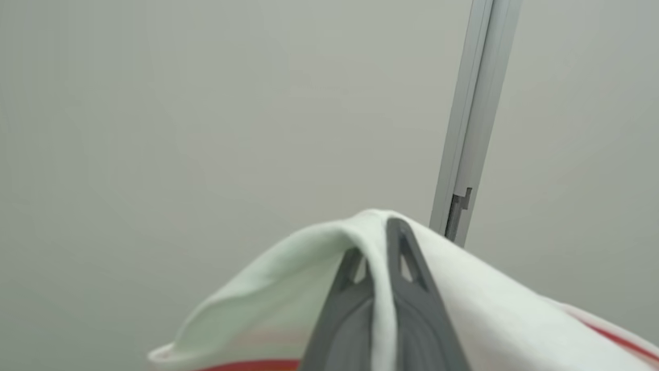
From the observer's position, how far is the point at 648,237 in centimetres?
62.0

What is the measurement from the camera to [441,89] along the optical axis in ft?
1.679

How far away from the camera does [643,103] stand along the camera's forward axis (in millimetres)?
552

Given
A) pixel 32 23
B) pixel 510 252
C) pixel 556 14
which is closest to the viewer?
pixel 32 23

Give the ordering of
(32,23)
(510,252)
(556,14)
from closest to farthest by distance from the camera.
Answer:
(32,23)
(556,14)
(510,252)

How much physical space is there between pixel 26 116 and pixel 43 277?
7.57 inches

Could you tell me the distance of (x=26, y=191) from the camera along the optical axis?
489 mm

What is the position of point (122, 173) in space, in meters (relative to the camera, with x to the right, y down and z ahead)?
(-0.236, -0.013, 0.496)

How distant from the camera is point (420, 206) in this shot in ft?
1.805

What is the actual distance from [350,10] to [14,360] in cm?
60.8

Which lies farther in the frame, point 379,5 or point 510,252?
point 510,252

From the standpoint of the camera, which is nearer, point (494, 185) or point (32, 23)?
point (32, 23)

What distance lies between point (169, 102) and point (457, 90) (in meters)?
0.352

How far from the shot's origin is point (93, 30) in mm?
456

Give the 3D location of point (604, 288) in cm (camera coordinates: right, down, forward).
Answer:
(49.7, 18.6, 63.5)

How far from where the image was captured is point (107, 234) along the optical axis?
1.677 ft

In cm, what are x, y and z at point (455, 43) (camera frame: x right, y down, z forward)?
(16.3, -18.4, 50.0)

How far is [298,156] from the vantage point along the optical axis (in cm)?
51.3

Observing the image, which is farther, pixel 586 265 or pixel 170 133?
pixel 586 265

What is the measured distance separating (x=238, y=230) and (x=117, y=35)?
0.253 meters

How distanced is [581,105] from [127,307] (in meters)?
0.690

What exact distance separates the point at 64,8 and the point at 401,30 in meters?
0.363

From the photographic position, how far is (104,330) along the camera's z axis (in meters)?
0.542
